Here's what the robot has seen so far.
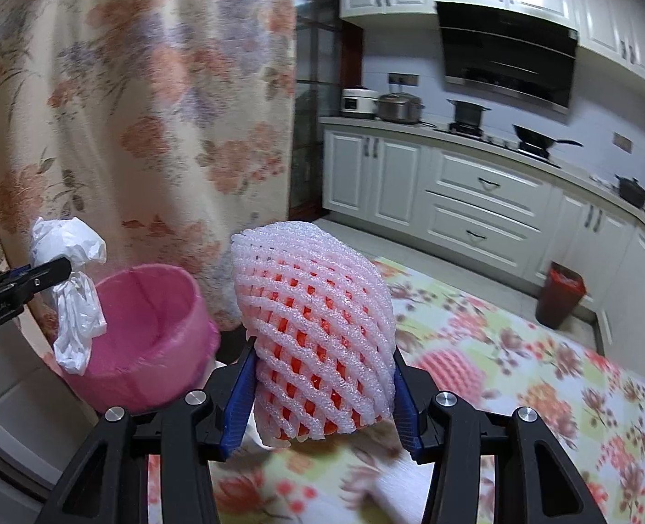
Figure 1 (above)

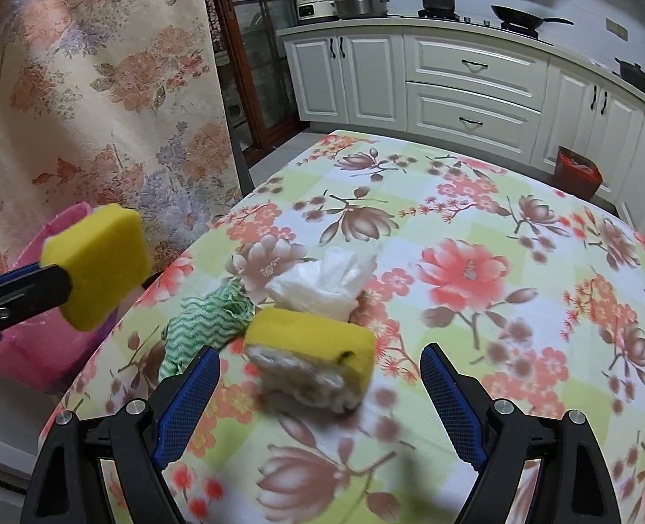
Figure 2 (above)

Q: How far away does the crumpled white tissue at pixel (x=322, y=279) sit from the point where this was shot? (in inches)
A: The depth at the crumpled white tissue at pixel (x=322, y=279) is 6.6 inches.
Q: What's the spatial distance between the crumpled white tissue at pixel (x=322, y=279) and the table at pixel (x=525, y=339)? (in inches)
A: The distance separating the crumpled white tissue at pixel (x=322, y=279) and the table at pixel (x=525, y=339) is roughly 5.8 inches.
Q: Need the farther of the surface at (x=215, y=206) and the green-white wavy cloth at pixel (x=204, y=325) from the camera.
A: In this photo, of the surface at (x=215, y=206) and the green-white wavy cloth at pixel (x=204, y=325), the more distant one is the surface at (x=215, y=206).
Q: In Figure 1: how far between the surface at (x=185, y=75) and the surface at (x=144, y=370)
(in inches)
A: The 3D distance between the surface at (x=185, y=75) and the surface at (x=144, y=370) comes to 18.1 inches.
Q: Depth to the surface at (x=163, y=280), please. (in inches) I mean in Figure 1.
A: From where the picture was taken, the surface at (x=163, y=280) is about 16.6 inches away.
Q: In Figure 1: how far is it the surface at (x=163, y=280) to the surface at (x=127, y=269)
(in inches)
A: As the crow flies, the surface at (x=163, y=280) to the surface at (x=127, y=269) is 2.8 inches.
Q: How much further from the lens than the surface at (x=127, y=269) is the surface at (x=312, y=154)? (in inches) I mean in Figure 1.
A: The front-to-back separation from the surface at (x=127, y=269) back to the surface at (x=312, y=154) is 68.7 inches.
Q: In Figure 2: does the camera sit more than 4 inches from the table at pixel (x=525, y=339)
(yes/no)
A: Yes.
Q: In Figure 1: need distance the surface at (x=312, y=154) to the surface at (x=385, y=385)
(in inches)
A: The distance from the surface at (x=312, y=154) to the surface at (x=385, y=385) is 88.3 inches.
